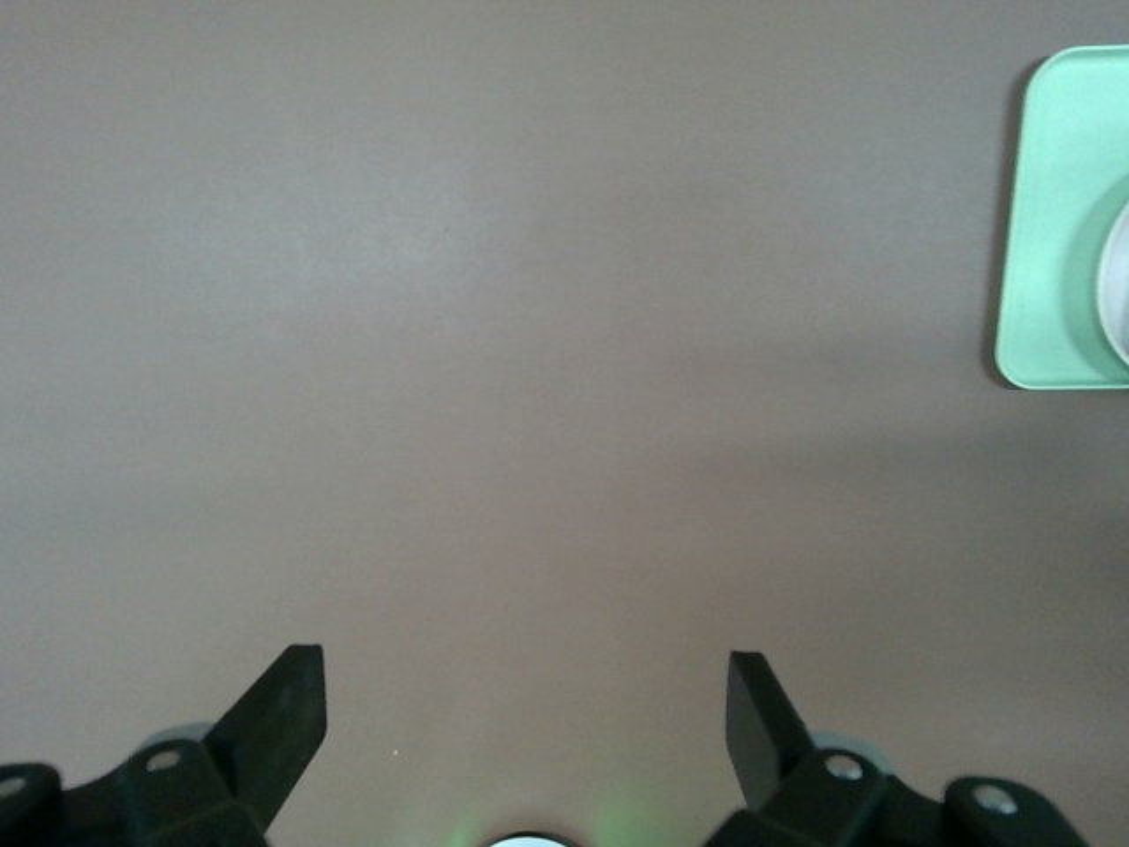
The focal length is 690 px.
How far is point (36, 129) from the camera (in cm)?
57.3
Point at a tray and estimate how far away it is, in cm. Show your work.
Location: (1071, 163)
Opposite edges: (1061, 52), (1061, 389)
Span in pixels = 389 - 52 = 337 px
Actual span ≈ 26.7 cm
Distance = focal length · actual span / span in pixels = 690 · 26.7 / 337 = 54.7 cm
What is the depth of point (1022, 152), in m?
0.55
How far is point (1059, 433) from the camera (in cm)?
59.4
